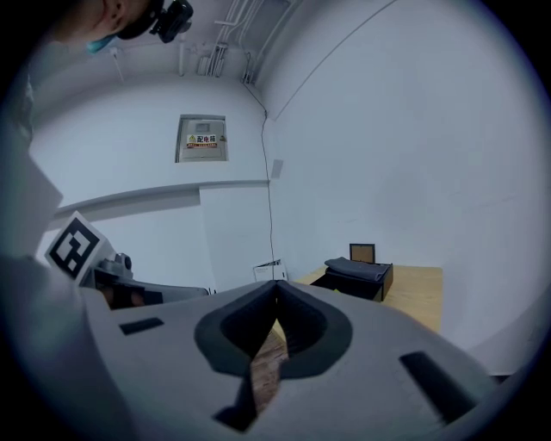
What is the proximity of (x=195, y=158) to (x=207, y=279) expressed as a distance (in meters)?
1.07

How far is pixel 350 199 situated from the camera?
2.217 feet

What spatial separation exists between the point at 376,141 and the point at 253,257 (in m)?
1.20

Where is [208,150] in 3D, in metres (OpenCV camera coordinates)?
(-0.621, -0.625, 1.037)

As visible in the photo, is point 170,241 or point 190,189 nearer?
point 170,241

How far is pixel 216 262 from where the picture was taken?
3.250 feet

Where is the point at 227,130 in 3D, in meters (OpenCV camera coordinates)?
(-0.479, -0.864, 1.094)

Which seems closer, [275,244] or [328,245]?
[328,245]

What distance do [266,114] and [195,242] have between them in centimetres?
155.9

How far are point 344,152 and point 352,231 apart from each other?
1.517 feet

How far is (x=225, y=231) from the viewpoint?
3.470ft

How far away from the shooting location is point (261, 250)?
1.18 meters

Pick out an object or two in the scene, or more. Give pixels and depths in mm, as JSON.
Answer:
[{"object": "box", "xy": [360, 277], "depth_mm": 385}]

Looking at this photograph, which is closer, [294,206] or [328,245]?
[328,245]

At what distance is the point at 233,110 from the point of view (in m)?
1.14

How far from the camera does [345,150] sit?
0.65 meters

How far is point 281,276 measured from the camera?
109.9cm

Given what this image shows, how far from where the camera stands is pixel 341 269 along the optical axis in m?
0.47
